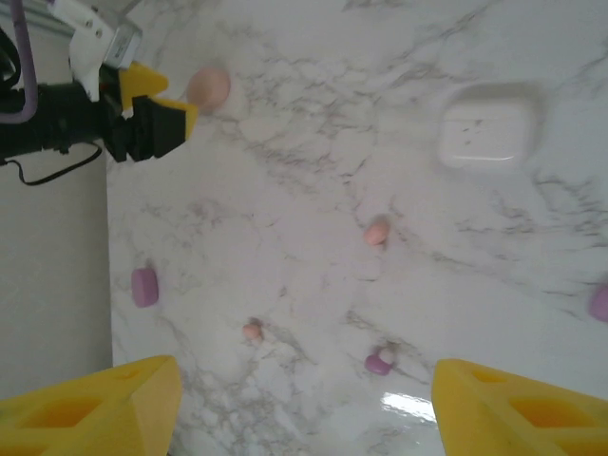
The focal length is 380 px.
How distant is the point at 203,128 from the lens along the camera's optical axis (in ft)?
1.56

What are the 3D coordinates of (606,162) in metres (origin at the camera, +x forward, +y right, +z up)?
(0.209, 0.170, 0.038)

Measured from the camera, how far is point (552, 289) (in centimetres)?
22.8

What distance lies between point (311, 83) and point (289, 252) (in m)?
0.17

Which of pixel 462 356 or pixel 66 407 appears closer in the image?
pixel 66 407

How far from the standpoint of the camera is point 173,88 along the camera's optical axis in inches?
20.59

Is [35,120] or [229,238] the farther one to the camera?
[229,238]

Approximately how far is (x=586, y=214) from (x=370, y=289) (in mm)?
158

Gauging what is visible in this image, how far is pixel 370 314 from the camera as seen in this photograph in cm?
31.6

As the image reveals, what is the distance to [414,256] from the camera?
0.29 m

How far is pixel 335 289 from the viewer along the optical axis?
0.34m

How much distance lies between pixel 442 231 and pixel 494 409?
221mm

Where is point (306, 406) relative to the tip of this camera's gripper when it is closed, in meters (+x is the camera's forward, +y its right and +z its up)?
(0.276, 0.002, -0.138)

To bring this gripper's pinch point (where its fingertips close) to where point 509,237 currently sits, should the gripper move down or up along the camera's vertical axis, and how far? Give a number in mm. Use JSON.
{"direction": "up", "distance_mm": 32}

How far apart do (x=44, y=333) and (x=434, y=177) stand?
72.5 centimetres

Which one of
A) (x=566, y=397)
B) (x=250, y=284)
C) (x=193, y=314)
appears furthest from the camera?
(x=193, y=314)

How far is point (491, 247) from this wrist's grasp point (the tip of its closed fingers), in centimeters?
20.3

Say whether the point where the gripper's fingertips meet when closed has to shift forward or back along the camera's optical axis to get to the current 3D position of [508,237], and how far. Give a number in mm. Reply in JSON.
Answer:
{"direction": "forward", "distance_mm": 151}

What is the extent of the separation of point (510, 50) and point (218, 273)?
36.6 centimetres

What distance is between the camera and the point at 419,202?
0.934ft

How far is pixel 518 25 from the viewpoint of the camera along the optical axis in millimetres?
236

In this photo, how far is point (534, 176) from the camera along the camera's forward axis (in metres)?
0.23

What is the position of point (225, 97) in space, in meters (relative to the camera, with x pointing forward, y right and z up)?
(0.440, -0.092, 0.157)

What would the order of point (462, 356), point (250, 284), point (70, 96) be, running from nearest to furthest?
point (462, 356) → point (70, 96) → point (250, 284)

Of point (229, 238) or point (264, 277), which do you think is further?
point (229, 238)

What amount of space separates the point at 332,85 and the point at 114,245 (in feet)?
1.74

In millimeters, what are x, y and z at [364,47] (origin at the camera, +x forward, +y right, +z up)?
(313, 51, 154)
